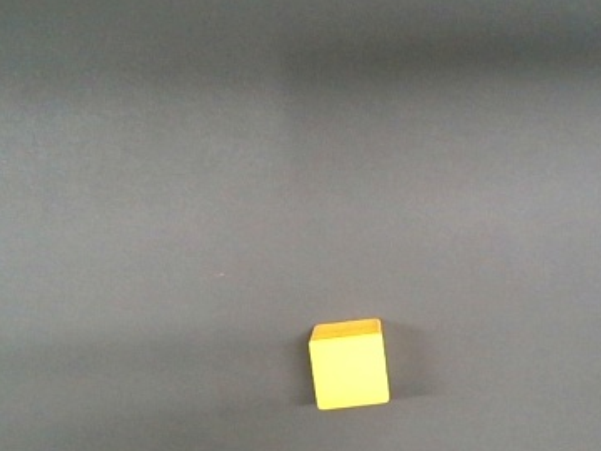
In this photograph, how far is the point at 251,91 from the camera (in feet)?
1.569

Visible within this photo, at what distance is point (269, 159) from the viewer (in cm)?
48.0

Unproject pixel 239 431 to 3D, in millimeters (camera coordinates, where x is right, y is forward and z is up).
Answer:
(-47, 496, -161)

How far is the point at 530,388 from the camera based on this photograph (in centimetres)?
47.2

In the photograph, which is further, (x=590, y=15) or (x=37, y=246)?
(x=37, y=246)

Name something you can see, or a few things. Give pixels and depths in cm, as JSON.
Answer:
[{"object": "yellow block", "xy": [349, 363], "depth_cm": 43.3}]

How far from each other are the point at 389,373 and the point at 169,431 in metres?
0.178

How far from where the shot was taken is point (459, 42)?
0.462 m

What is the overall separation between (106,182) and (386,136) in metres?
0.209

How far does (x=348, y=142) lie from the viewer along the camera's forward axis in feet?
1.554

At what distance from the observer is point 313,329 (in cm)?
48.5

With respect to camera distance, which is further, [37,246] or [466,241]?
[37,246]

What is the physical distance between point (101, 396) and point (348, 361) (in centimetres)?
20.5

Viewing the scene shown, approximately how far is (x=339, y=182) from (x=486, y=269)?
0.414 ft

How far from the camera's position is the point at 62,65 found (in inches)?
19.30

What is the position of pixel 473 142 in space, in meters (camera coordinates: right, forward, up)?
(0.125, 0.465, 0.059)

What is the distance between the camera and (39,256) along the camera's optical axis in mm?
502
